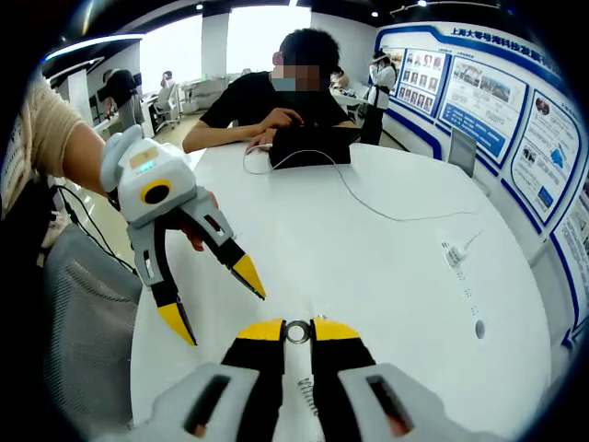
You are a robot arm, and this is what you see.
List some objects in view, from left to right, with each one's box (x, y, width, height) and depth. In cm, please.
white office chair: [154, 84, 26, 49]; 231.7 cm
black laptop: [269, 126, 92, 43]; 47.0 cm
metal spring: [297, 378, 21, 38]; 17.3 cm

